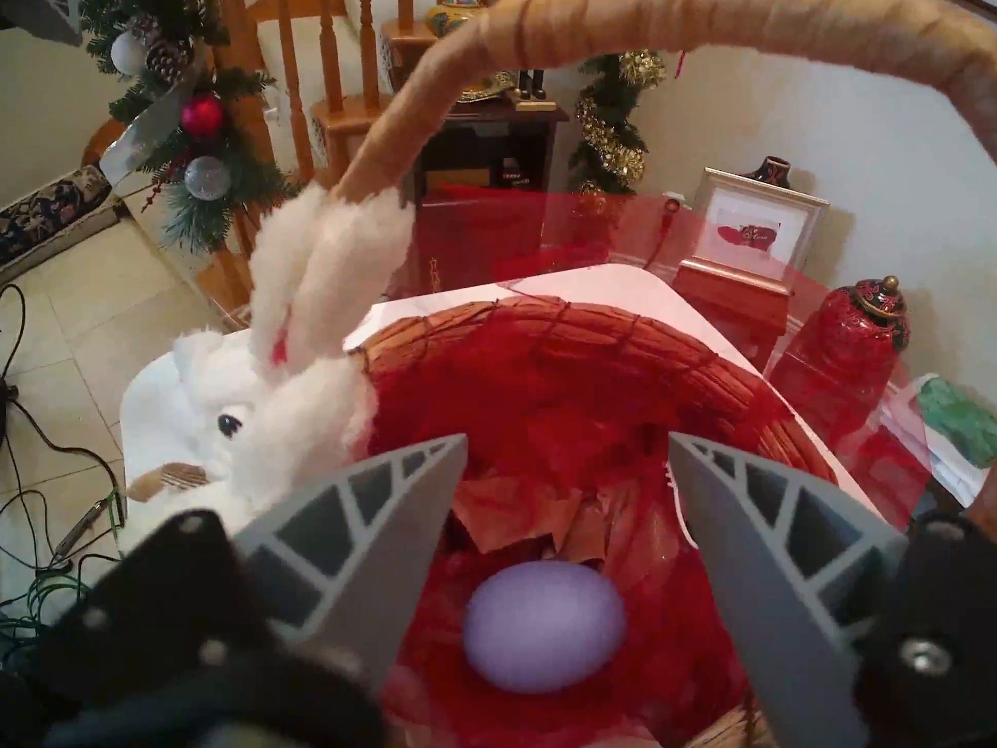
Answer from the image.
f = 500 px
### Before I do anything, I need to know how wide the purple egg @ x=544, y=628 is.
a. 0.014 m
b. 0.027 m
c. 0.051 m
c.

